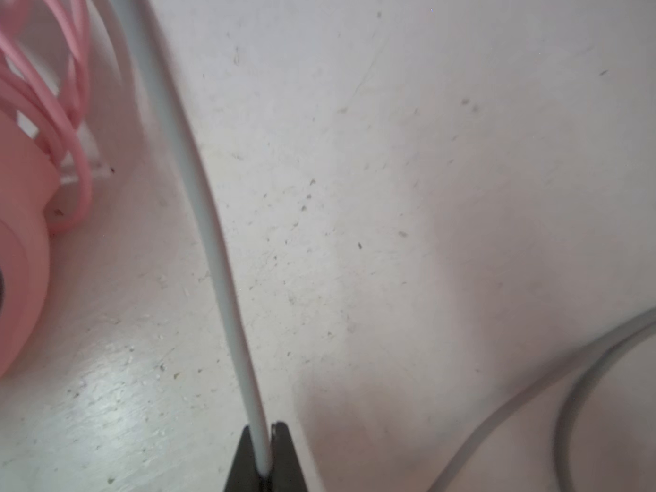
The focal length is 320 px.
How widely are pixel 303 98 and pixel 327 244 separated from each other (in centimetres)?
6.2

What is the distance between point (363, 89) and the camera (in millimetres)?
149

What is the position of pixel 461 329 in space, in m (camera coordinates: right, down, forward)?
(0.053, 0.033, 0.144)

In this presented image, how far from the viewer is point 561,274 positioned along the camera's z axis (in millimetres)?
156

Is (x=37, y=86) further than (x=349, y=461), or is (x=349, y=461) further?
(x=349, y=461)

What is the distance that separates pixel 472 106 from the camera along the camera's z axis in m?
0.158

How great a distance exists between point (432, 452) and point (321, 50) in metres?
0.166

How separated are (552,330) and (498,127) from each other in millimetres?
84

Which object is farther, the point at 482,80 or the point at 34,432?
the point at 482,80

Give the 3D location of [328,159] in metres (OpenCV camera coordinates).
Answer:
(-0.001, -0.035, 0.142)

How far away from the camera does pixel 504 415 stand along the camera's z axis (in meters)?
0.142

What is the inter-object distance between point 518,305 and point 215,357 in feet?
0.419

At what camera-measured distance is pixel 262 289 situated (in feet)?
0.423

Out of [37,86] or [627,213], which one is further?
[627,213]

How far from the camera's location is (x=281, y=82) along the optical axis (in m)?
0.142

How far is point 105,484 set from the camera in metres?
0.106

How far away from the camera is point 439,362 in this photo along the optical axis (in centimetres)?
14.0

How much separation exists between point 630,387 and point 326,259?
13.3cm

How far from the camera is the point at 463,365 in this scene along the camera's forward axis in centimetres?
14.2

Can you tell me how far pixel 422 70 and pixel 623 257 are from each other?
4.46 inches

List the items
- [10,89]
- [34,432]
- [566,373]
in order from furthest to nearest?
[566,373] → [34,432] → [10,89]

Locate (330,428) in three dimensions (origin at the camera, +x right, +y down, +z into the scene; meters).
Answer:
(0.000, 0.069, 0.127)

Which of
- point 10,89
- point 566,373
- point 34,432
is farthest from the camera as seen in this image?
point 566,373
